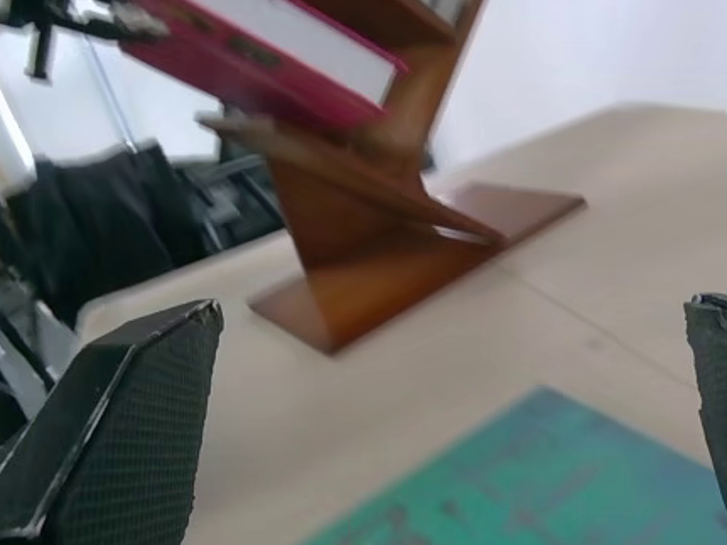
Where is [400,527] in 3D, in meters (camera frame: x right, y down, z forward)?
(0.017, 0.113, 0.298)

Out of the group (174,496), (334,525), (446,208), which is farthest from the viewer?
(446,208)

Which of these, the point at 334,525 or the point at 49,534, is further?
the point at 334,525

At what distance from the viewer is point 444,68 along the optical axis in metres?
0.522

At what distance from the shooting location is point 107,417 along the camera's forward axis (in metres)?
0.069

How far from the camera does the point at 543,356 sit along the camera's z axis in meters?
0.413

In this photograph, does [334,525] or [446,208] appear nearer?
[334,525]

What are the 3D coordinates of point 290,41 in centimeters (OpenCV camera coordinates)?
(-4.7, -15.3, 43.5)

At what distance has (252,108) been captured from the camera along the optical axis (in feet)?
1.670

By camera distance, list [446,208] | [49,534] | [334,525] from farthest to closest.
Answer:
[446,208], [334,525], [49,534]

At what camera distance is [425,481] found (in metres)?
0.318

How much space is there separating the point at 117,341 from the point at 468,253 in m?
0.498

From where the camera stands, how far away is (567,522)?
271 millimetres

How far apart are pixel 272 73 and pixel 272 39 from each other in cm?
2.7

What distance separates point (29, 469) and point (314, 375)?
0.426 meters

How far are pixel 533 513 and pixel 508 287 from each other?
0.247 meters

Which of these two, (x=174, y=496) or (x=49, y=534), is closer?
(x=49, y=534)

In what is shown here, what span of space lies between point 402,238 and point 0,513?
23.24 inches

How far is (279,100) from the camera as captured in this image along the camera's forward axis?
487 mm

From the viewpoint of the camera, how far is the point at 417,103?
1.740ft

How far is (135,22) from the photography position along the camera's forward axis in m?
0.437

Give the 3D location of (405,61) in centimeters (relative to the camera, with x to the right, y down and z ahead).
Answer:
(3.6, -17.8, 55.2)
